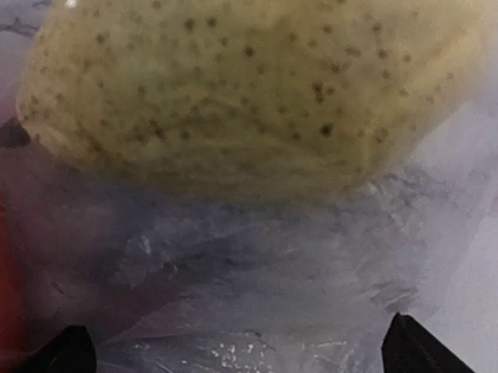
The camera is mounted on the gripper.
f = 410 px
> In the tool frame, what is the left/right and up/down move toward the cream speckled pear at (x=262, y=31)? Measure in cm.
1 to the right / 7 up
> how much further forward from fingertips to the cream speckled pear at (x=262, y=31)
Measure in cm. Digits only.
4
